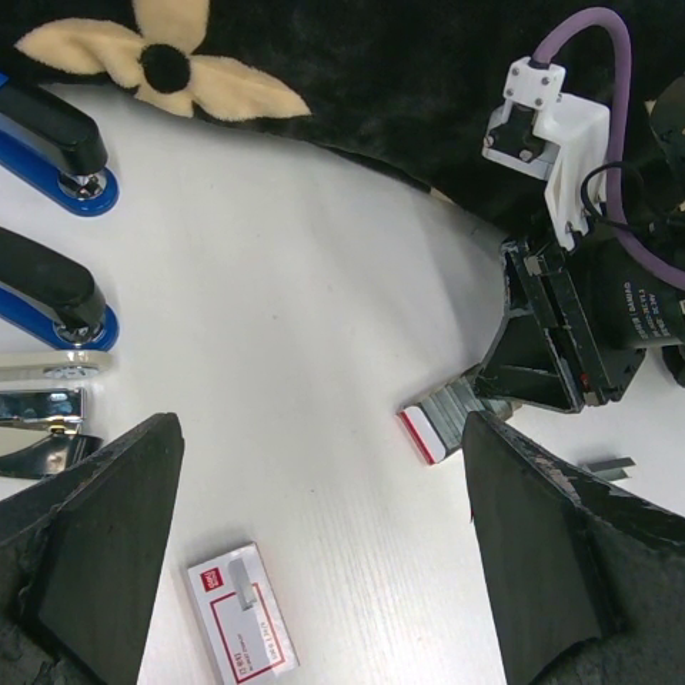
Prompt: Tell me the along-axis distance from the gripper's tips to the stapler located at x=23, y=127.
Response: Approximately 227 millimetres.

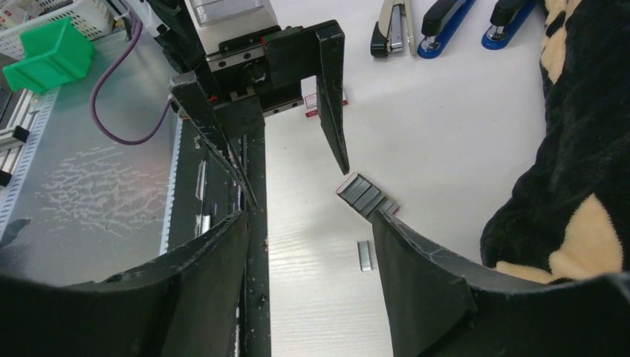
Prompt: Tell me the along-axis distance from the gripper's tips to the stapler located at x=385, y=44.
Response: Approximately 400 millimetres.

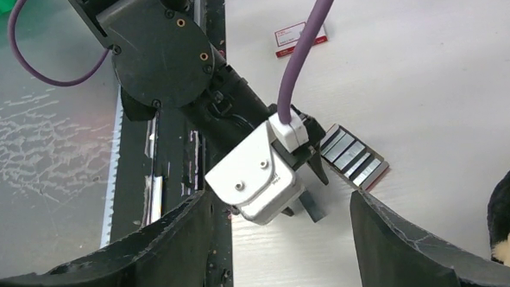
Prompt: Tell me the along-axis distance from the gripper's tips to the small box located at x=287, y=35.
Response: Approximately 344 millimetres.

